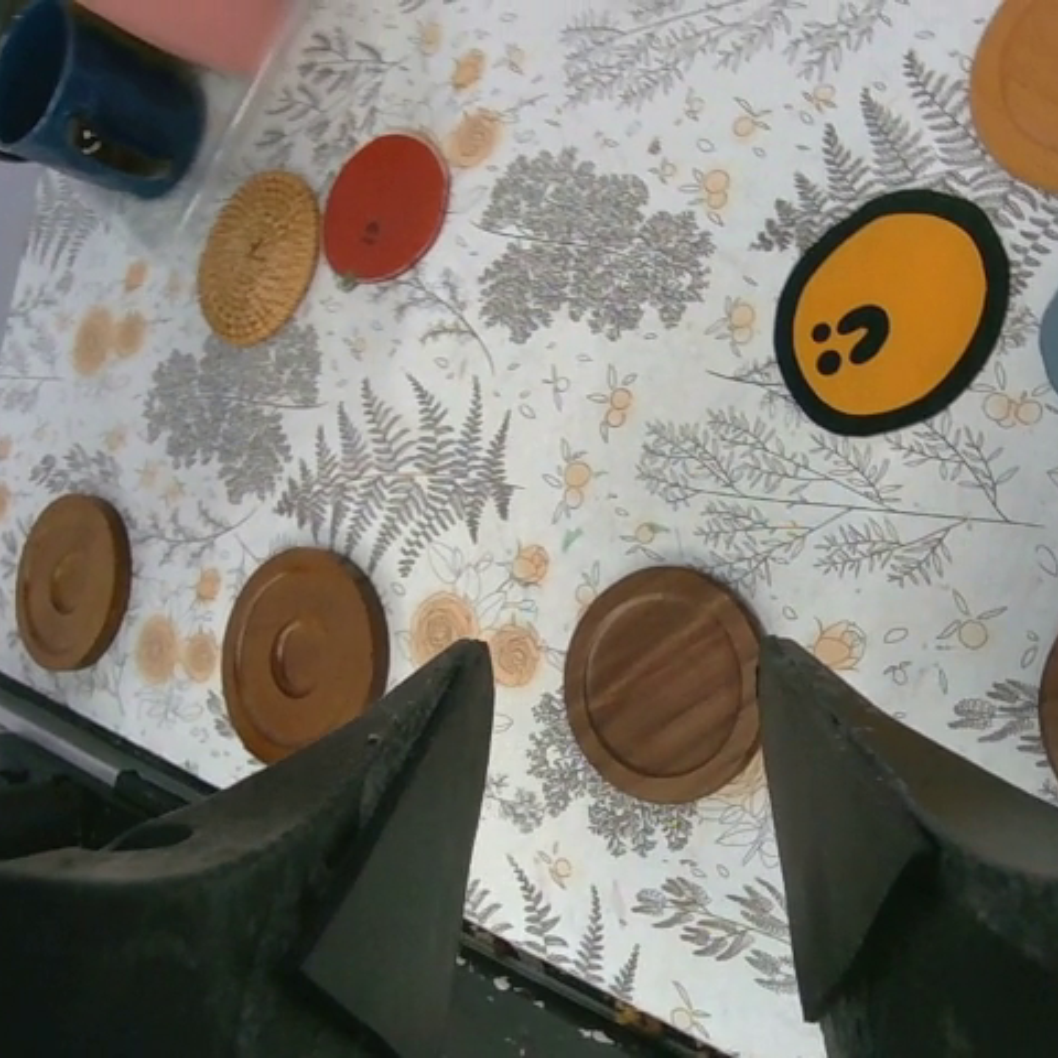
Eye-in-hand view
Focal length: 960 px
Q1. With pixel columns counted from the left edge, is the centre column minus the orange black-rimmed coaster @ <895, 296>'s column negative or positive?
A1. negative

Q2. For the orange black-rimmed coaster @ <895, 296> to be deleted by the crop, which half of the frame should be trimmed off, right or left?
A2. right

